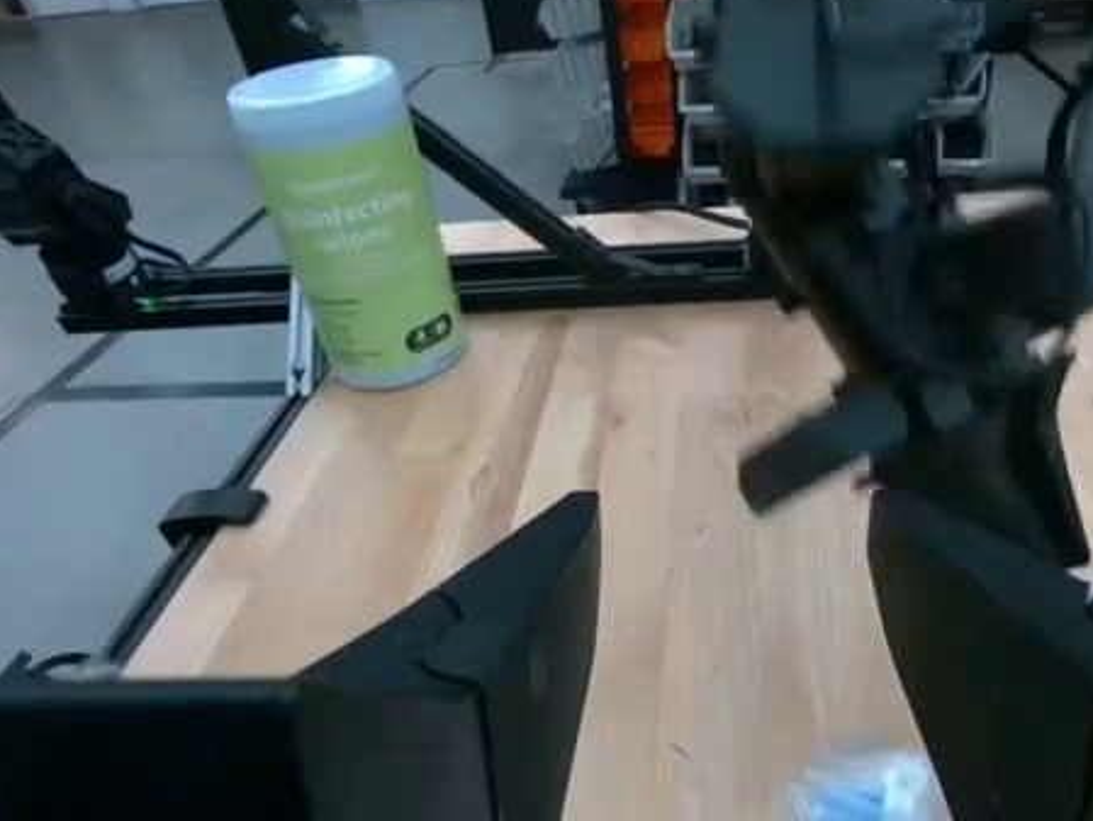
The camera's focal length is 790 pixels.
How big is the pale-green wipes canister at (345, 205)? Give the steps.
Actual size ≈ 22.1 cm
Edges: (305, 62), (396, 386)
Apparent size = √((396 - 305)² + (386 - 62)²) = 337 px
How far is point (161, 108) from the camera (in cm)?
416.8
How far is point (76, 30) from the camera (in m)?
5.25
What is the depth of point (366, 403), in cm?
56.4
